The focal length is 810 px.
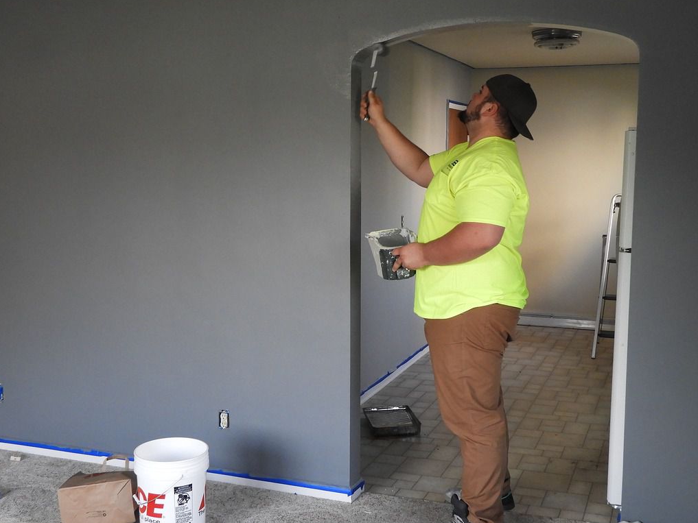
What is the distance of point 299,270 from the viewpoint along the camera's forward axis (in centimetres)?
363

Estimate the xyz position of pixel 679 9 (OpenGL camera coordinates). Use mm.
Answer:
(1208, 920, -2970)

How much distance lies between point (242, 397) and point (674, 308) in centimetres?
191

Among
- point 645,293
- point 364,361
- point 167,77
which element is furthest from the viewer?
point 364,361

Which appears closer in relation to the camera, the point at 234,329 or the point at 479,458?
the point at 479,458

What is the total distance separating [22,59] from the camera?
157 inches

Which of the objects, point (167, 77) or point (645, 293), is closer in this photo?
point (645, 293)

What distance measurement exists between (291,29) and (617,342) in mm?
1900

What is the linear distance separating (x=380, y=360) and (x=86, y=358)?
2.14 metres

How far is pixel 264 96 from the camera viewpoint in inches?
142

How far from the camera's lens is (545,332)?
7441 mm

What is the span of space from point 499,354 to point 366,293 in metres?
2.11

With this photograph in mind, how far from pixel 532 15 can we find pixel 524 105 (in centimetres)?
35

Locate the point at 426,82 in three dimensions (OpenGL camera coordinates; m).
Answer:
(0.59, 1.37, -6.23)

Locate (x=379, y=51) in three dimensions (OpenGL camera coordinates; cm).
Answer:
(13, 90, -348)

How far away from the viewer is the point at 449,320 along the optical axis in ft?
10.3

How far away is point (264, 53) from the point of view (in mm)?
3565

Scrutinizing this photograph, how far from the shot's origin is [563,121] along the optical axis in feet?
24.7

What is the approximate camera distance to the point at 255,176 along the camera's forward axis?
3.65 metres

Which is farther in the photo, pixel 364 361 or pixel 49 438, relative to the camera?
pixel 364 361

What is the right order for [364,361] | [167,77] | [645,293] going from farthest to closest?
[364,361] > [167,77] > [645,293]

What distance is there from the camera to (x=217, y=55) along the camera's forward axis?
3.65 m

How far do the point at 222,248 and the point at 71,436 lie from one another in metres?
1.32
